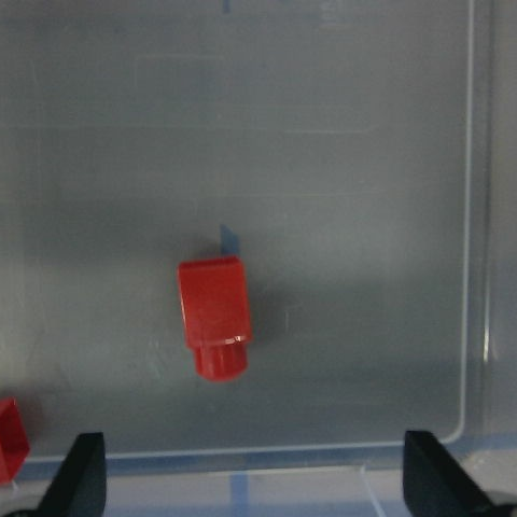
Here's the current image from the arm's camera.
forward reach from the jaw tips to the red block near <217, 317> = 7.7 cm.
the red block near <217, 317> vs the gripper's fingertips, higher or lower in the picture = Higher.
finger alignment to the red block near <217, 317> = 1.3 cm left, 2.3 cm up.
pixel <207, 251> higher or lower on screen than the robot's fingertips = Higher.
